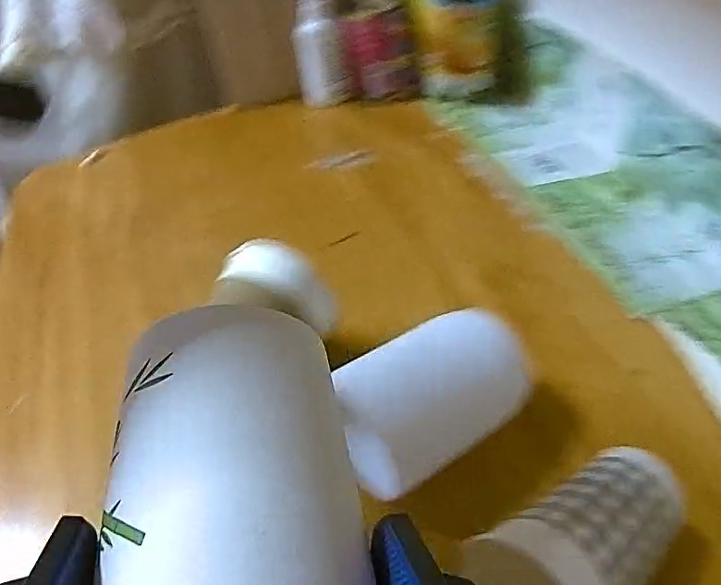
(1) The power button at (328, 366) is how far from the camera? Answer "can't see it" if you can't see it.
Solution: can't see it
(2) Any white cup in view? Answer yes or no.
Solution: yes
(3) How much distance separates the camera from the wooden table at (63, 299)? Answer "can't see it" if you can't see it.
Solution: 38.3 centimetres
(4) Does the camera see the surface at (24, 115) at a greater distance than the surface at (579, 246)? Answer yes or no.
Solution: no
